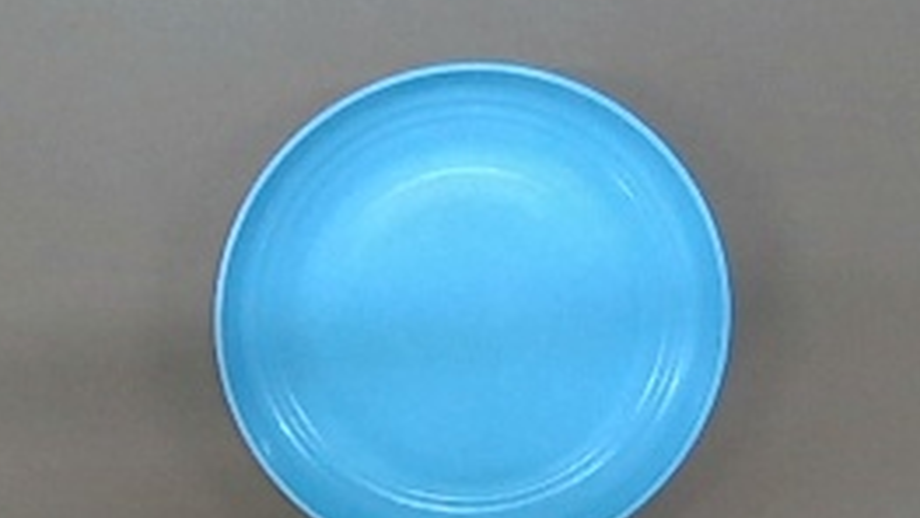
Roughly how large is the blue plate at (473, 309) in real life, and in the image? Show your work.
Actual size ≈ 19.7 cm
Edge pixels: (291, 497), (652, 136)
Size in the image = √((652 - 291)² + (497 - 136)²) = 511 px
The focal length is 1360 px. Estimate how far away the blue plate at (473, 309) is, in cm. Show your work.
Distance = focal length × actual size / size in the image = 1360 × 19.7 / 511 = 52.4 cm
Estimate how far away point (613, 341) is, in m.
0.543
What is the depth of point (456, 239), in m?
0.531
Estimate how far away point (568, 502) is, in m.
0.554
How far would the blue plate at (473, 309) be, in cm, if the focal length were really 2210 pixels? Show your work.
Distance = focal length × actual size / size in the image = 2210 × 19.7 / 511 = 85.2 cm
